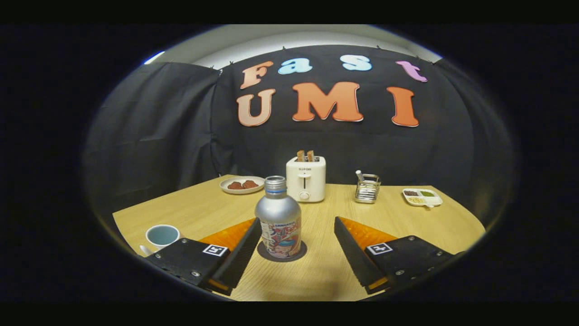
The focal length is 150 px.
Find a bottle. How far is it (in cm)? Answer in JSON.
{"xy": [278, 217], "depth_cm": 19.5}
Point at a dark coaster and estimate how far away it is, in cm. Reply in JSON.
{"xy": [302, 250], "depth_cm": 26.5}
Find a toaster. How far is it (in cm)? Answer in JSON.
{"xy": [306, 179], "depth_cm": 48.8}
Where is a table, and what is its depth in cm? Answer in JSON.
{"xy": [334, 213], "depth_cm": 43.3}
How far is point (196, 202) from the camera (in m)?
0.46
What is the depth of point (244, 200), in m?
0.51
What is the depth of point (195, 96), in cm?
70.2
